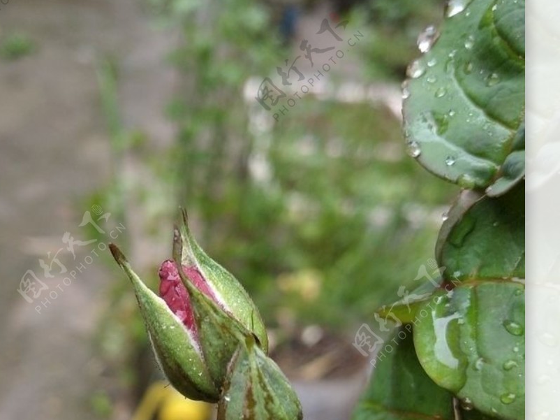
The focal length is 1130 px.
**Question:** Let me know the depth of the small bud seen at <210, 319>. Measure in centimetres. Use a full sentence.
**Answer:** From the viewpoint of this photo, the small bud seen at <210, 319> is 17.3 centimetres away.

